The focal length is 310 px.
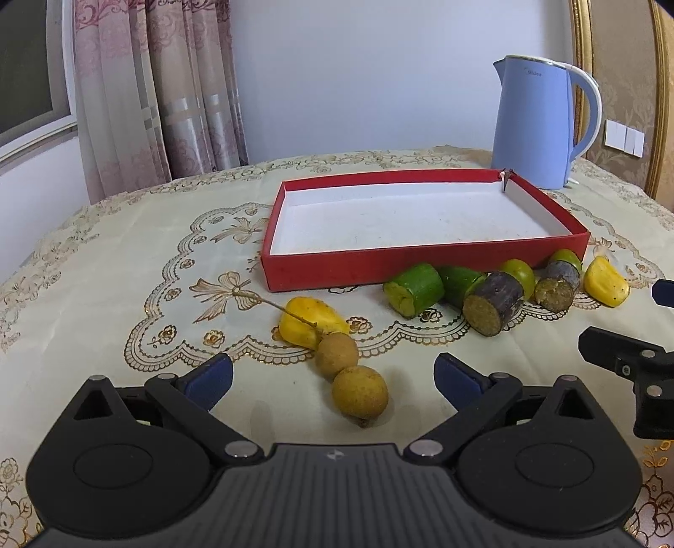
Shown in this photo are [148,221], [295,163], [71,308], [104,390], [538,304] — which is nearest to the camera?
[104,390]

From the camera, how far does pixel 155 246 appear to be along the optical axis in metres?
0.352

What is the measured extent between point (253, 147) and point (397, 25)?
31.13 inches

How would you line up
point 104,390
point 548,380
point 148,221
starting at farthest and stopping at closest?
1. point 148,221
2. point 548,380
3. point 104,390

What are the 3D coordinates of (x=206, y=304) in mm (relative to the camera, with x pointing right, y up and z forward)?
(-108, -21, 251)

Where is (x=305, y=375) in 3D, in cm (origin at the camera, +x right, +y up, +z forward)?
(-1.8, -5.9, 18.9)

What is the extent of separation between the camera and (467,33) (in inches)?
30.05

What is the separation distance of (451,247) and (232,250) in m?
0.218

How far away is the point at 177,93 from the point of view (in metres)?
0.723

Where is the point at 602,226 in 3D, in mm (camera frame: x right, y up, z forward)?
(382, 76, 325)

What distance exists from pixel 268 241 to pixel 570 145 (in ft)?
1.756

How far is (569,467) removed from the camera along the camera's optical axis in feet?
0.141

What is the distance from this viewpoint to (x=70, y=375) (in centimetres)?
18.4

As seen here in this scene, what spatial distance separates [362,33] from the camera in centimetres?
88.2

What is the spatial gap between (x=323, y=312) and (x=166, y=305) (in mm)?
152

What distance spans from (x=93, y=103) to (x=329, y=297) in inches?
35.08

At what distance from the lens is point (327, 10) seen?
0.855m

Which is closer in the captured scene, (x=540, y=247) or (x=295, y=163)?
(x=540, y=247)

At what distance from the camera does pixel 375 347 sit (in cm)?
20.5

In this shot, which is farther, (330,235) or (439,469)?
(330,235)

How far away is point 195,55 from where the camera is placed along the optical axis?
785 millimetres

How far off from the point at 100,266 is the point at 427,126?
1107 millimetres

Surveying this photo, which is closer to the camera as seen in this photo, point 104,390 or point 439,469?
point 439,469
